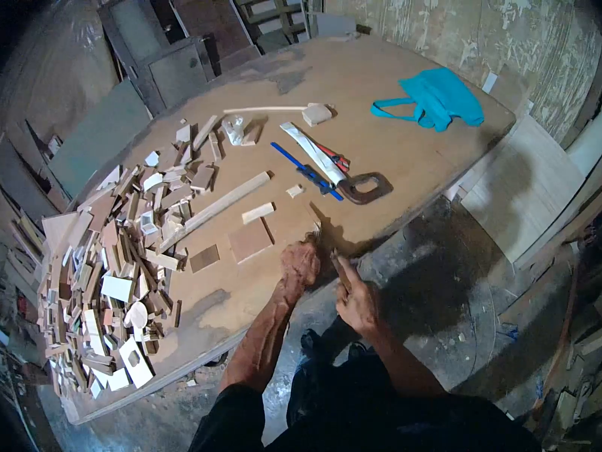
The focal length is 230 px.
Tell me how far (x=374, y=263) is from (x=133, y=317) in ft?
4.04

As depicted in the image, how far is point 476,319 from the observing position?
1.04 metres

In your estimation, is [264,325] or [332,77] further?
[332,77]

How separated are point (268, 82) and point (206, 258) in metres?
0.80

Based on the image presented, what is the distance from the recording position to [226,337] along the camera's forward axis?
0.47 m

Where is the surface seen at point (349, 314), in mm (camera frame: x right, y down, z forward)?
(81, 152, 370)

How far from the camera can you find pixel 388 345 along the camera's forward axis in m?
0.33

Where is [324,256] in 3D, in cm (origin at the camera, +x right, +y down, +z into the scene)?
(5.2, 6.9, 51.2)

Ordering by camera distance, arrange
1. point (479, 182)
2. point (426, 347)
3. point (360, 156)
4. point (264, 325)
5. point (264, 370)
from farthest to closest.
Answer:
point (479, 182) → point (426, 347) → point (360, 156) → point (264, 325) → point (264, 370)

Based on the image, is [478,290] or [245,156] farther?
[478,290]

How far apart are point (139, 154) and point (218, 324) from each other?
3.004ft

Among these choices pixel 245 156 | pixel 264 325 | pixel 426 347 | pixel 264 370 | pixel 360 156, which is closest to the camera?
pixel 264 370

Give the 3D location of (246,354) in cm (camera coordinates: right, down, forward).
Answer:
(-8.7, 19.5, 30.9)

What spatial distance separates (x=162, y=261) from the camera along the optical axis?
22.22 inches

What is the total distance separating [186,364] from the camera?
1.504ft

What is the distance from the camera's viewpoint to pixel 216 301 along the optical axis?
511 millimetres

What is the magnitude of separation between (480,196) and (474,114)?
912mm

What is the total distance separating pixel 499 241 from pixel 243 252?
161.9 centimetres

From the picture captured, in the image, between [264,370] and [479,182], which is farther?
[479,182]

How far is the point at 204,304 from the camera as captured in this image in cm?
51.0

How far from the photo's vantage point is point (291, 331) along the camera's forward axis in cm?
128.7

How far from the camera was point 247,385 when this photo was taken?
0.899 feet

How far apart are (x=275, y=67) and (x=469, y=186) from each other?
1.46m
